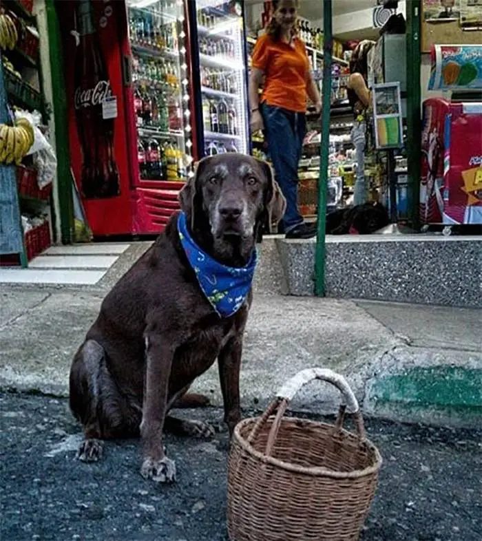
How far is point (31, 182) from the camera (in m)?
4.89
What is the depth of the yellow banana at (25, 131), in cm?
451.2
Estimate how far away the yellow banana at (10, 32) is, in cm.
458.2
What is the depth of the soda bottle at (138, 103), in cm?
578.5
